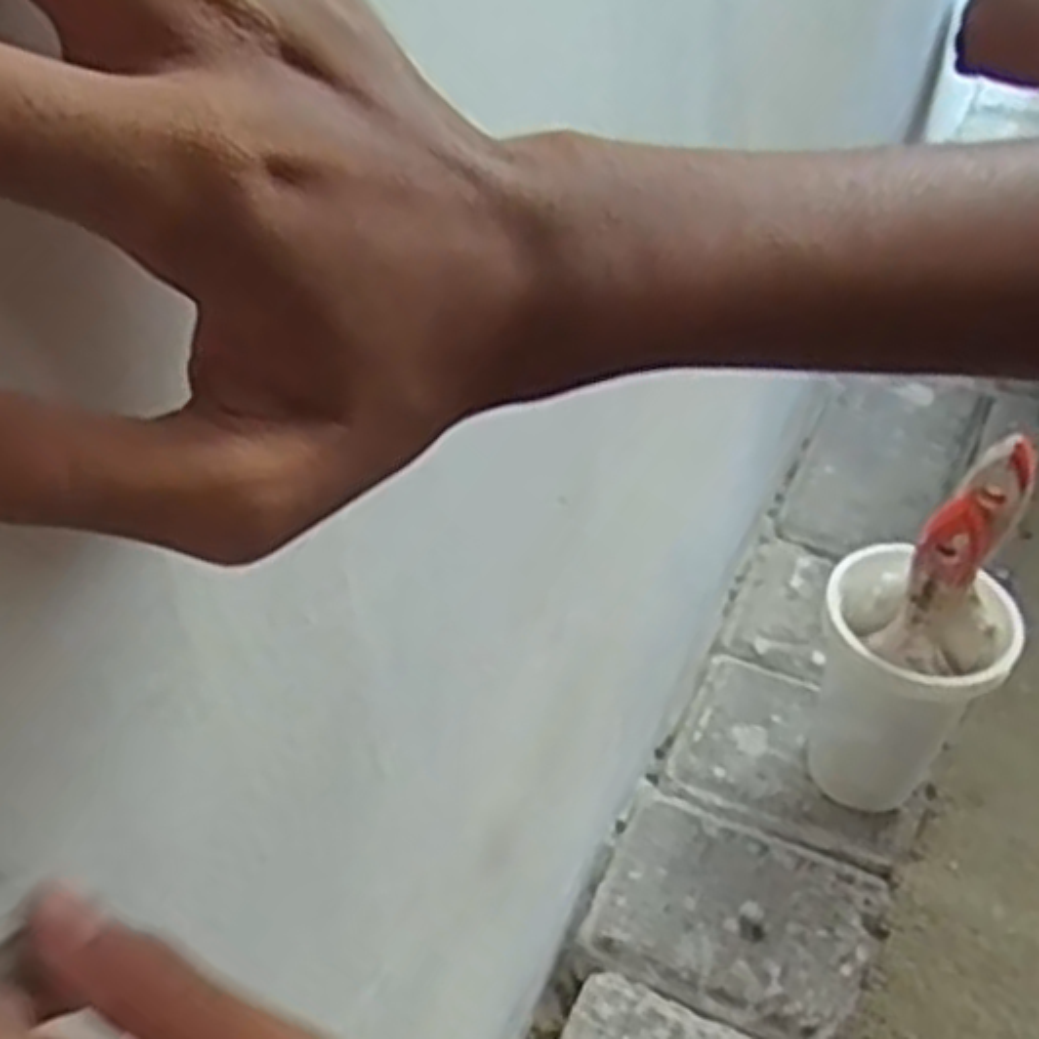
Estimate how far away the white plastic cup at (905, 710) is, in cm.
66.6
